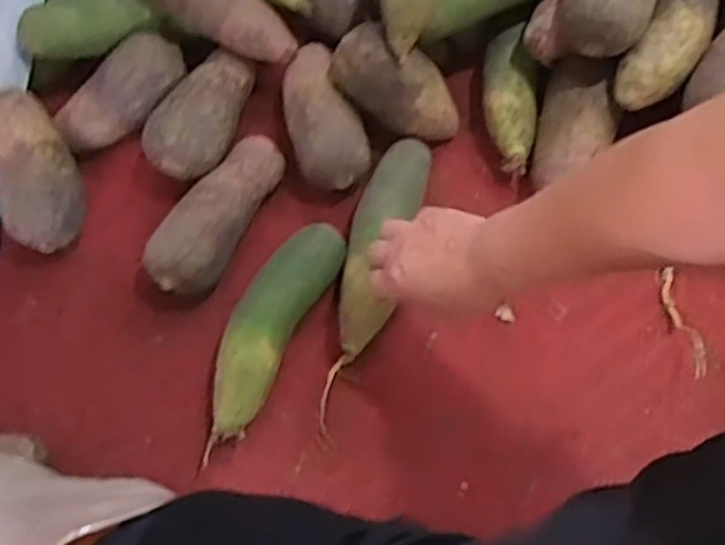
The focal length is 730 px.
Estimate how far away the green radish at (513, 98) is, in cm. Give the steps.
Opposite edges: (521, 22), (518, 176)
Physical size ≈ 14.8 cm
Size in the image = √((521 - 518)² + (176 - 22)²) = 154 px
Distance from the camera = focal length · physical size / size in the image = 730 · 14.8 / 154 = 70.2 cm
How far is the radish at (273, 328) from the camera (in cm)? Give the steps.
Opposite edges: (336, 229), (200, 467)
Physical size ≈ 23.9 cm
Size in the image = √((336 - 200)² + (467 - 229)²) = 274 px
Distance from the camera = focal length · physical size / size in the image = 730 · 23.9 / 274 = 63.7 cm
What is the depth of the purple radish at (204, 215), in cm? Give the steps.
Opposite edges: (259, 135), (164, 290)
Physical size ≈ 16.8 cm
Size in the image = √((259 - 164)² + (290 - 135)²) = 182 px
Distance from the camera = focal length · physical size / size in the image = 730 · 16.8 / 182 = 67.4 cm
